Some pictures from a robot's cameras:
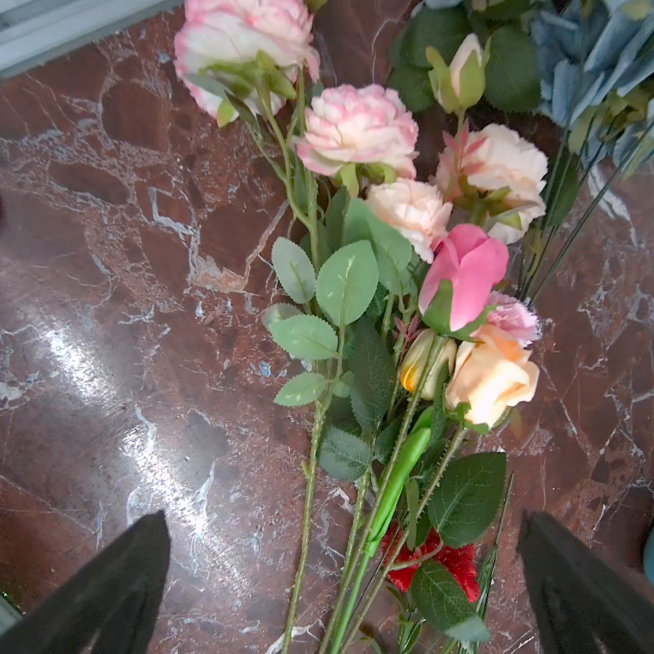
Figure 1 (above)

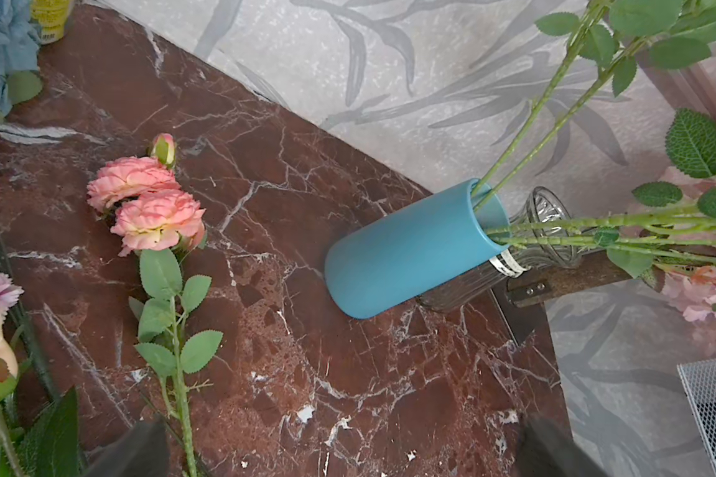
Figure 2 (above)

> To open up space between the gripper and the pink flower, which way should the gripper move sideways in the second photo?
right
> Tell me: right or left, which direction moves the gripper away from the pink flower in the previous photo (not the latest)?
left
